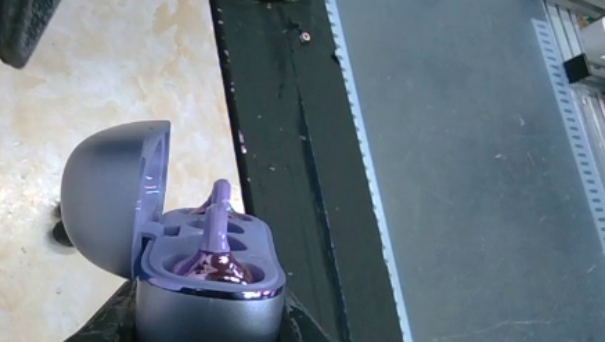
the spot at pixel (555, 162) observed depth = 70 centimeters
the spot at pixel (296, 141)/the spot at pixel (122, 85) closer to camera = the spot at pixel (122, 85)
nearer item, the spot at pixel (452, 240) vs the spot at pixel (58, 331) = the spot at pixel (58, 331)
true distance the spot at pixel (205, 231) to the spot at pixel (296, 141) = 35 centimeters
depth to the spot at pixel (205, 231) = 11 centimeters
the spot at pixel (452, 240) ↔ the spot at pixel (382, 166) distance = 9 centimeters
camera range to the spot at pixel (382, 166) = 51 centimeters
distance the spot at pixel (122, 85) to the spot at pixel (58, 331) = 16 centimeters
